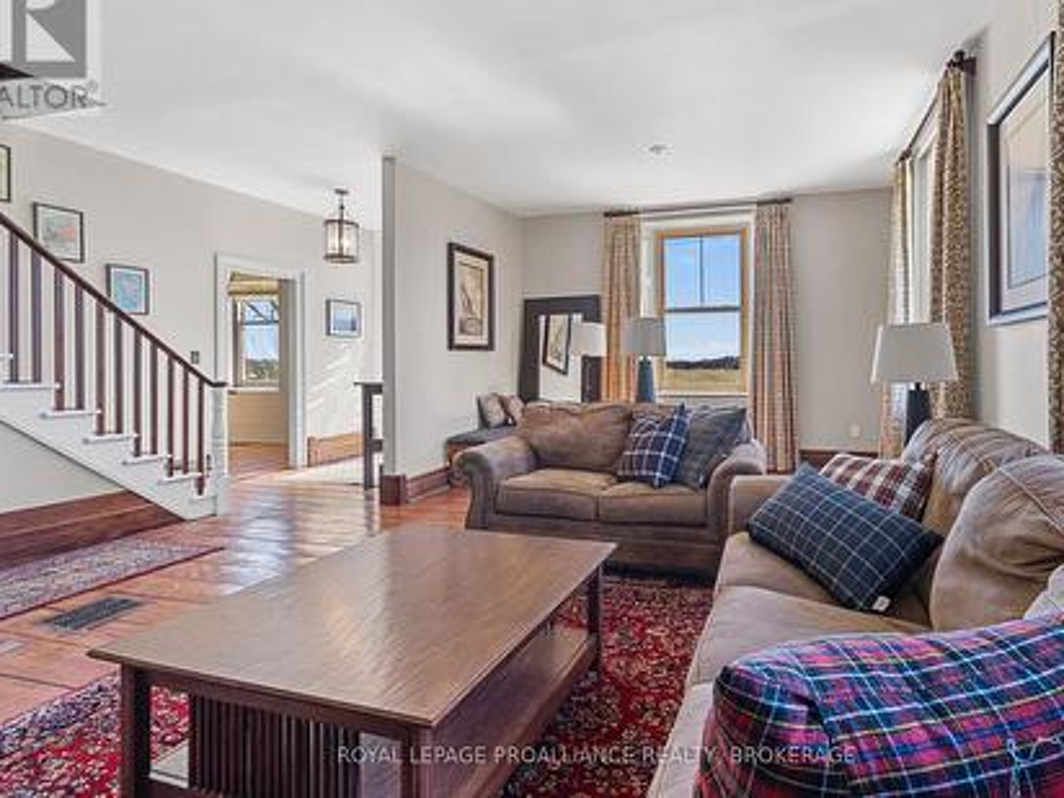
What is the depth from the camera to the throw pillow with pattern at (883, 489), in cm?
213.9
